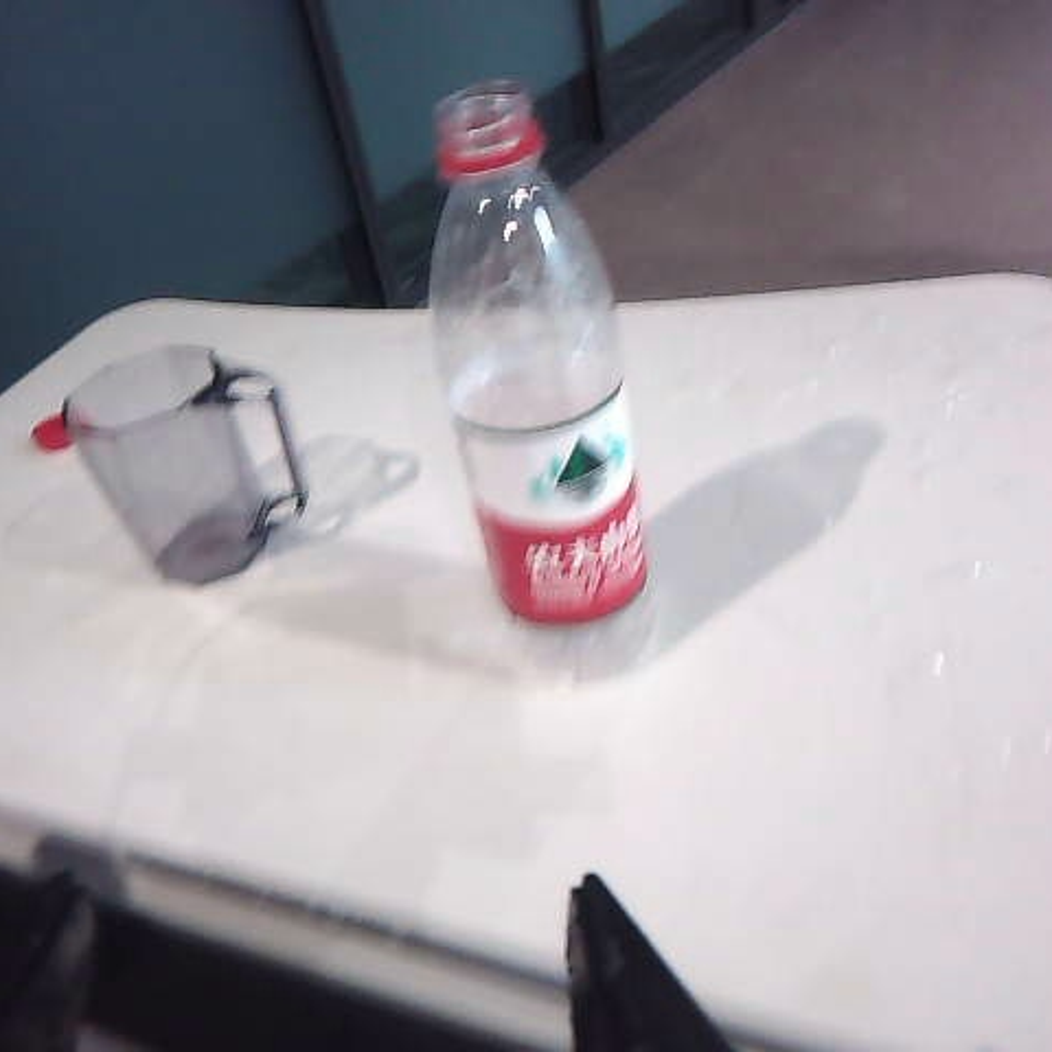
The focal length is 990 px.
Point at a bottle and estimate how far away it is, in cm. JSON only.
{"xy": [518, 286], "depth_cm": 31.6}
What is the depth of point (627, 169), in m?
2.60
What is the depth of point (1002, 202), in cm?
201.9
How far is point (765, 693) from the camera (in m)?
0.39
